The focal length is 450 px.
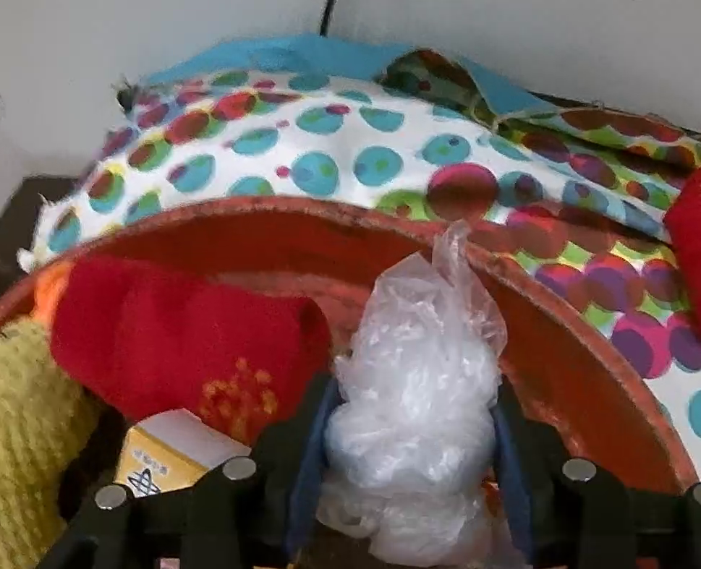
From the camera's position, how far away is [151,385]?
0.121 meters

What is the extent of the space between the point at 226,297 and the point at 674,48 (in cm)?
29.6

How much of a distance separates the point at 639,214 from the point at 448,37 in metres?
0.163

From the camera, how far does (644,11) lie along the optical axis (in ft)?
0.618

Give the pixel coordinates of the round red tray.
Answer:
(604,388)

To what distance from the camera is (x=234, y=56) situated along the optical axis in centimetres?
27.3

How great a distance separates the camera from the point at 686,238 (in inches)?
6.62

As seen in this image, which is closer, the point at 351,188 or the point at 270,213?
the point at 270,213

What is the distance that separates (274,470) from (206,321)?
61 mm

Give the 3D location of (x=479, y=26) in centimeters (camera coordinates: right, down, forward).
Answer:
(7.8, -16.3, 23.7)

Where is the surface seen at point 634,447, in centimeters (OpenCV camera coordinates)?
(9.4, 5.8, 12.1)

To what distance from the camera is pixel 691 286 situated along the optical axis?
16.6cm

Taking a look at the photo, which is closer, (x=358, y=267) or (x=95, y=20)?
(x=358, y=267)

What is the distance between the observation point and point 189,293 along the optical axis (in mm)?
136

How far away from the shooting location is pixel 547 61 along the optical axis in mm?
242

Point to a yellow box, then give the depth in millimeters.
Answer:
[170, 460], 94 millimeters

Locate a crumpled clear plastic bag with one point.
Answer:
(416, 395)

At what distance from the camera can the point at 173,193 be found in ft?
0.664

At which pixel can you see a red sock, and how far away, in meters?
[184,338], 0.126 meters

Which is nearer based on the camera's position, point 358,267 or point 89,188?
point 358,267

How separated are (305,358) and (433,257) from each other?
0.171 ft
